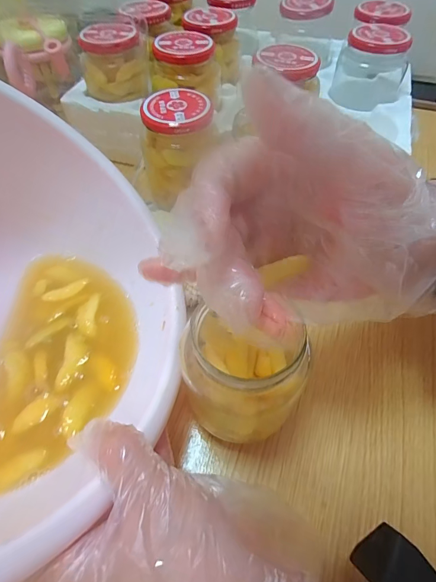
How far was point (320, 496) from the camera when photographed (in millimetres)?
248

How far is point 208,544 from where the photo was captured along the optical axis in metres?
0.153

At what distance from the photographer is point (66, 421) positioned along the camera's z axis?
0.243 meters

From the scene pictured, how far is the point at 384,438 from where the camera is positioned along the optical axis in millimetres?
273

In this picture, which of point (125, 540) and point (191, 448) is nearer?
point (125, 540)

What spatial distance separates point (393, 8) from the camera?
0.451m

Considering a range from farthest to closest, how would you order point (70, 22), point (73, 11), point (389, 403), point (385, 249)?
1. point (73, 11)
2. point (70, 22)
3. point (389, 403)
4. point (385, 249)

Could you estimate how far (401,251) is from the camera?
14.7 cm

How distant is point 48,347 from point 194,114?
0.811ft

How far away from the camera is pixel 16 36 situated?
43.7 centimetres

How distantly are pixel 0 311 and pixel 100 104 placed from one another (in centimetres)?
28.3

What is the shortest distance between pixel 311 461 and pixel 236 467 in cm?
5.8

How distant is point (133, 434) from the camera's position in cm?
17.9

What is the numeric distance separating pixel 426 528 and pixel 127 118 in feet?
1.598

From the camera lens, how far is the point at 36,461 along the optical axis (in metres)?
0.228

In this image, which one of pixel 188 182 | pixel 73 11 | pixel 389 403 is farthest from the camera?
pixel 73 11

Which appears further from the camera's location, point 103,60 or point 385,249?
point 103,60

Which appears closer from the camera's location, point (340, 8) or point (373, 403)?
point (373, 403)

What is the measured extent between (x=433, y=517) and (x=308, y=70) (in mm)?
407

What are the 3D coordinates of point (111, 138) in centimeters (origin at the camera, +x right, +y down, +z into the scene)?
(-13.5, -19.2, 43.4)

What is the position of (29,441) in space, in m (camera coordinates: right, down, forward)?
(-0.129, 0.103, 0.235)

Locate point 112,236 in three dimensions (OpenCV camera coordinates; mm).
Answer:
(-94, -49, 307)
